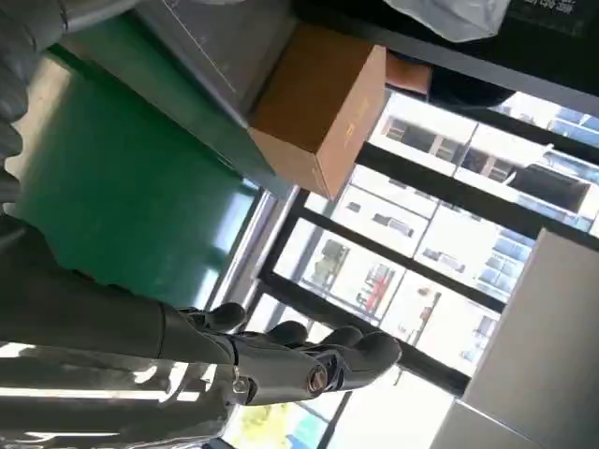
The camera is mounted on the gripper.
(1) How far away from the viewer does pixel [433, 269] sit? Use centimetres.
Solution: 269.9 centimetres.
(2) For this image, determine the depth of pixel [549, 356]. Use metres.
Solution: 2.299 metres.
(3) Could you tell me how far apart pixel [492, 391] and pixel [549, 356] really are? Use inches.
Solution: 14.7 inches.
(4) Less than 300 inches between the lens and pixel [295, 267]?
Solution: Yes.
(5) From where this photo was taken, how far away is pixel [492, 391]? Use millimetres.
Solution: 2335 millimetres.
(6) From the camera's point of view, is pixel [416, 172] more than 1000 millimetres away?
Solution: Yes.
